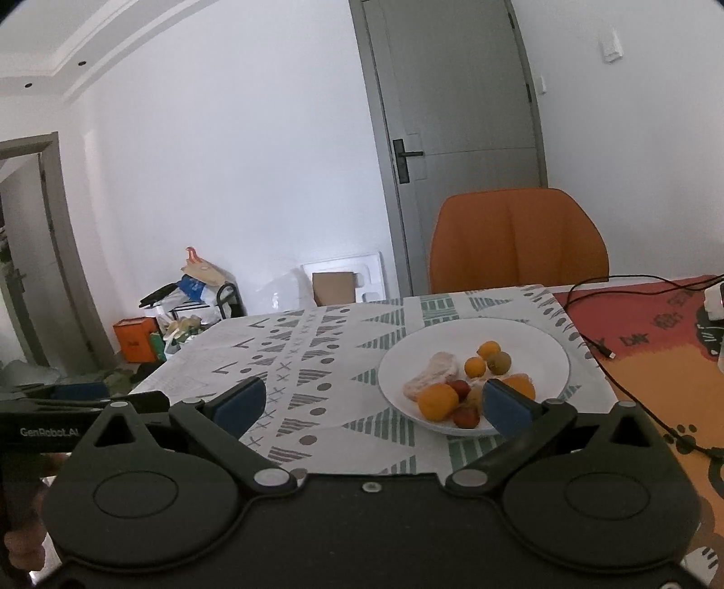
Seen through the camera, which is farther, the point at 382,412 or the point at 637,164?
the point at 637,164

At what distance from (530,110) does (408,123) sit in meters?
0.652

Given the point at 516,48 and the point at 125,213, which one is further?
the point at 125,213

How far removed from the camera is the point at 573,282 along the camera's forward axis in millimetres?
726

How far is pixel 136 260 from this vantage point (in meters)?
2.010

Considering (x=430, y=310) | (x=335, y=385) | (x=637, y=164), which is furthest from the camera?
(x=637, y=164)

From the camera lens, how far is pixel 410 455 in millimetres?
277

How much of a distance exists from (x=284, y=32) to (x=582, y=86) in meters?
1.522

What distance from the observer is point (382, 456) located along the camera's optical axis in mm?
282

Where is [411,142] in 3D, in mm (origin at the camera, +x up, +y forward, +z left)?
(783, 1563, -197)

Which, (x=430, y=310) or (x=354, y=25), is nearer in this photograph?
(x=430, y=310)

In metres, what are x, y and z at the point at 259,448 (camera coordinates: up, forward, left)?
(-0.153, 0.311, 0.116)

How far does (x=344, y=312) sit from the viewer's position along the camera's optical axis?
1.981 ft

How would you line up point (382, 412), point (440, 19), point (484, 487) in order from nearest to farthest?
point (484, 487)
point (382, 412)
point (440, 19)

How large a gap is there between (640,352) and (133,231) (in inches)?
104.39

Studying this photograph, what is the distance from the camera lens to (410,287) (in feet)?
6.027

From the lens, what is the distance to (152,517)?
0.125 feet

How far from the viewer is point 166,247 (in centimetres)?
194.1

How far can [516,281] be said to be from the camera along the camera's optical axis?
2.630 ft

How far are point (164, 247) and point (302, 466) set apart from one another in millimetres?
2189

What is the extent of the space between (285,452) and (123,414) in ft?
0.869

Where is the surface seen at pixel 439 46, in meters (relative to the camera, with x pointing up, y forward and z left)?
(1.287, 1.345, -0.341)

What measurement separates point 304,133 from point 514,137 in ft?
3.583
